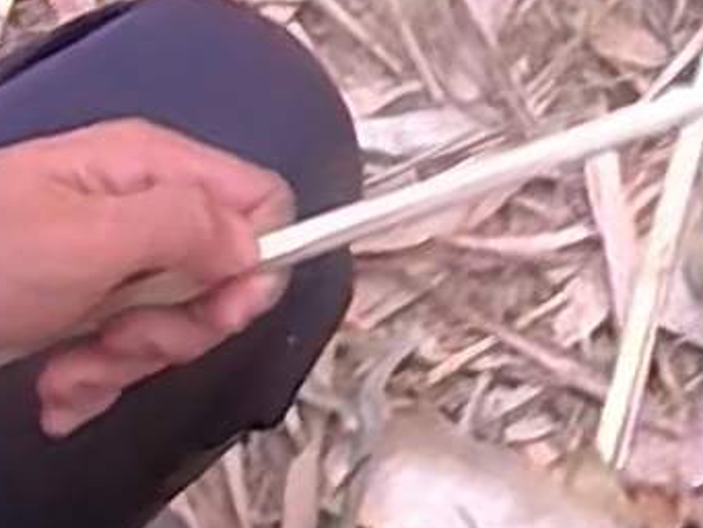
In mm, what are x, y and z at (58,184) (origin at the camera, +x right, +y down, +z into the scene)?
(-75, -21, 383)

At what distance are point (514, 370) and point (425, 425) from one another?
7.5 centimetres

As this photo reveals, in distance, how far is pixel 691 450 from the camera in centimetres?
91.0

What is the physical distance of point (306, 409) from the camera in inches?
35.14

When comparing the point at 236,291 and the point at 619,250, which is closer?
the point at 236,291

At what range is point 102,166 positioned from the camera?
1.275 feet

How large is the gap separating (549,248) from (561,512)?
179mm

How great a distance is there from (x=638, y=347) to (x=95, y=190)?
0.62 metres

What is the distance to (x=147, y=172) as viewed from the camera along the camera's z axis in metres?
0.39

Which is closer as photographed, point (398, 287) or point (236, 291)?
point (236, 291)

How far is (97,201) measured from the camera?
378 millimetres

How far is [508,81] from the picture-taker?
1.03 m

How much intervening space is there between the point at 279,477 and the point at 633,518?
218mm

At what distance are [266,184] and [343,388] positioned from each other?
19.26 inches

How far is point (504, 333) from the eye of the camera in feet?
3.12

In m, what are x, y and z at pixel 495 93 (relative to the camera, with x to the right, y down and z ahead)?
(0.103, -0.121, 1.027)

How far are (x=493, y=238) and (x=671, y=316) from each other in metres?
0.13

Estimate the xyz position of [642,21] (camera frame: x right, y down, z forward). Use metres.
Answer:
(0.213, -0.177, 1.043)

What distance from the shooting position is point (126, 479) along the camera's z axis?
1.934 feet

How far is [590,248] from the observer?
38.33 inches
